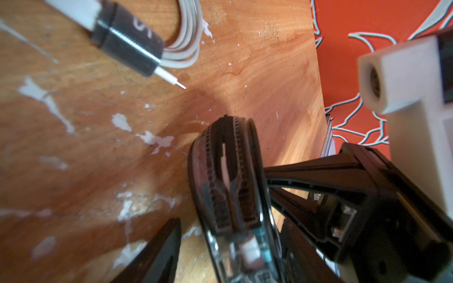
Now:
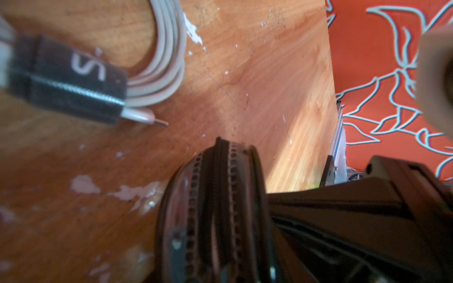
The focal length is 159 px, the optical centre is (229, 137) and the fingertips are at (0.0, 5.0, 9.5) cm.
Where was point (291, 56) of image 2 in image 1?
[283, 64]
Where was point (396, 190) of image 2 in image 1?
[356, 158]
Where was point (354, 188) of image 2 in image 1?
[329, 159]
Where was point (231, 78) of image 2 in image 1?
[233, 69]
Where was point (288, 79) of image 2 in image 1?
[280, 82]
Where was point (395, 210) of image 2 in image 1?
[354, 166]
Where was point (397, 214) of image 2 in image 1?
[355, 168]
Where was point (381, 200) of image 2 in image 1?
[346, 163]
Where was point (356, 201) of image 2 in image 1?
[330, 164]
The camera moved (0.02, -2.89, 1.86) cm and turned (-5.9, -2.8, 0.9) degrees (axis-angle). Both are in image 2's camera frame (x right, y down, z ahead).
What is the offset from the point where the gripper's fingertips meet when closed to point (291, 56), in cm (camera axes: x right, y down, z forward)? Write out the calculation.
Match in image 1: (283, 64)
Lens distortion: small
With the camera's turn undone = (283, 64) rotated by (5.9, 2.8, -0.9) degrees = (294, 41)
Shift in y = 41 - 56 = -15 px
Pixels from centre = 41 - 137 = -96 px
Depth = (focal length * move down - pixels from centre * move ahead) / shift = (159 * (-2.89) - (-96) * 1.86) / (-15) = (-459.51 - (-178.56)) / (-15) = -280.95 / (-15) = 18.7 cm
Right of the camera ≈ 7.3 cm
Down from the camera ≈ -8.8 cm
From the fingertips = (right, down, depth) - fingertips = (7.3, -8.8, 18.7) - (0.0, 5.0, 9.5) = (7.3, -13.8, 9.2) cm
Between the fingers? no
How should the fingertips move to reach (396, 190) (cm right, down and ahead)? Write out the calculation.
Match in image 1: (356, 158)
Lens distortion: small
With the camera's turn undone = (356, 158) rotated by (5.9, 2.8, -0.9) degrees = (368, 140)
Shift in y = 140 - 190 = -50 px
Pixels from centre = 140 - 137 = 3 px
Depth = (focal length * move down - pixels from centre * move ahead) / shift = (159 * (-2.89) - 3 * 1.86) / (-50) = (-459.51 - 5.58) / (-50) = -465.09 / (-50) = 9.3 cm
Right of the camera ≈ 9.9 cm
Down from the camera ≈ 3.0 cm
From the fingertips = (right, down, depth) - fingertips = (9.9, 3.0, 9.3) - (0.0, 5.0, 9.5) = (9.9, -2.0, -0.2) cm
Between the fingers? no
